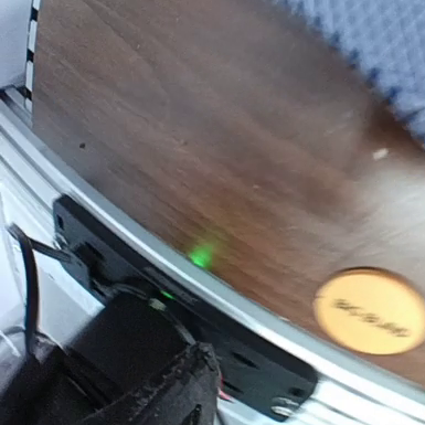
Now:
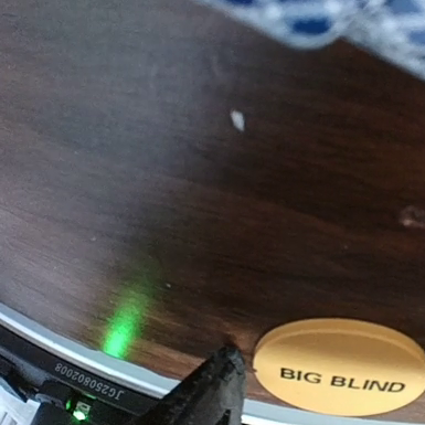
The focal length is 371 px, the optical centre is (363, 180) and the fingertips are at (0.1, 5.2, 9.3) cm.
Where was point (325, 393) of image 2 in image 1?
[355, 325]
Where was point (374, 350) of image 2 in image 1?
[401, 300]
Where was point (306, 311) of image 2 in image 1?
[370, 264]
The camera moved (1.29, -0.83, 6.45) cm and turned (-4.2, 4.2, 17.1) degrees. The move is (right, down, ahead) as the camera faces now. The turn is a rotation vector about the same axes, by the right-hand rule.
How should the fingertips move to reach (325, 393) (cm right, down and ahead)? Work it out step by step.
In image 1: (355, 325)
Lens distortion: too large to triangulate
Depth: about 9.6 cm
Right of the camera: about -1.1 cm
Down from the camera: about 6.2 cm
From the fingertips = (right, down, depth) - fingertips = (-1.1, 6.2, 9.6) - (0.1, 5.2, 9.3) = (-1.2, 1.0, 0.3) cm
Between the fingers? yes
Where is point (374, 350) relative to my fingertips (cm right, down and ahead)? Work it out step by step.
In image 1: (401, 300)
Lens distortion: noticeable, but triangulation still works here
Without the rotation = (401, 300) rotated by (4.2, -4.2, -17.1) degrees = (402, 258)
Disparity in y = 258 - 350 = -92 px
Pixels from centre = 258 - 180 = 78 px
Depth = (focal length * move down - pixels from centre * move ahead) / disparity = (371 * (-0.83) - 78 * 6.45) / (-92) = (-307.93 - 503.1) / (-92) = -811.03 / (-92) = 8.8 cm
Right of the camera: about 0.3 cm
Down from the camera: about 4.3 cm
From the fingertips = (right, down, depth) - fingertips = (0.3, 4.3, 8.8) - (0.1, 5.2, 9.3) = (0.2, -0.9, -0.5) cm
Between the fingers? maybe
